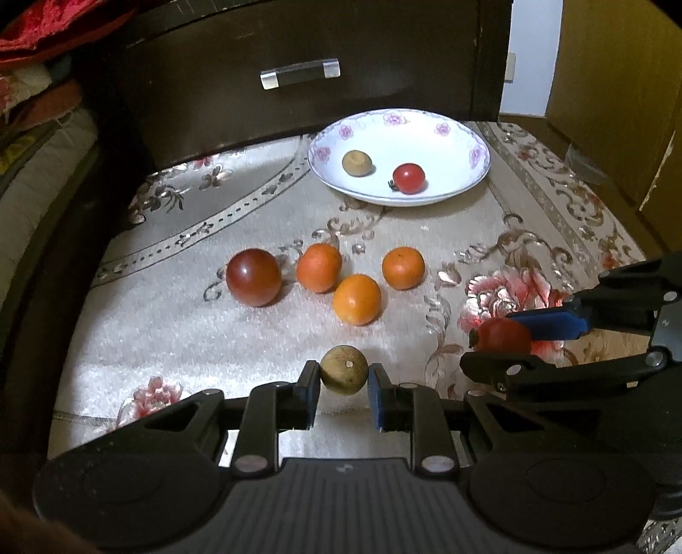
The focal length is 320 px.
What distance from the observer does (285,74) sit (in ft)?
0.927

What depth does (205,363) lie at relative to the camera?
20.5 centimetres

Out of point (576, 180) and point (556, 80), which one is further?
point (556, 80)

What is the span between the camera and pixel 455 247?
0.800 feet

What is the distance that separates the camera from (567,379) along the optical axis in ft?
0.288

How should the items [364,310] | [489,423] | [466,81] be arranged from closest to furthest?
[489,423], [364,310], [466,81]

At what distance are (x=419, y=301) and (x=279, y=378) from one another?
0.109 metres

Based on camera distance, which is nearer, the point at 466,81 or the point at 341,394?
the point at 341,394

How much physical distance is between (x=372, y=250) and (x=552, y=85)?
2.970ft

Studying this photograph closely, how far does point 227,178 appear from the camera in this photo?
1.097 feet

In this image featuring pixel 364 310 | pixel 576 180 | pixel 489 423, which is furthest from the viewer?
pixel 576 180

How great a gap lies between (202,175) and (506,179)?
0.350 meters

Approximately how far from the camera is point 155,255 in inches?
10.82

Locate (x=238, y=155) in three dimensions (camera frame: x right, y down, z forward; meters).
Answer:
(-0.130, -0.174, 0.353)

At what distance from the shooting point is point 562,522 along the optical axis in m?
0.034

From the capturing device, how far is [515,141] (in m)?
0.332

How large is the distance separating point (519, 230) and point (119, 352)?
0.358 m

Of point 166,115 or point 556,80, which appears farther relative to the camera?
point 556,80

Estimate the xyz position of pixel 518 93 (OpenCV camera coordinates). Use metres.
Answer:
(0.496, -0.573, 0.662)

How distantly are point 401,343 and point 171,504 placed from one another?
6.87 inches

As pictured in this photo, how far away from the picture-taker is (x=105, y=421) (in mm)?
176

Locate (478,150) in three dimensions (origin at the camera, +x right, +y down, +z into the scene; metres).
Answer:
(0.135, -0.145, 0.273)

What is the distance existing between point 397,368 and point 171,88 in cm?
38.4
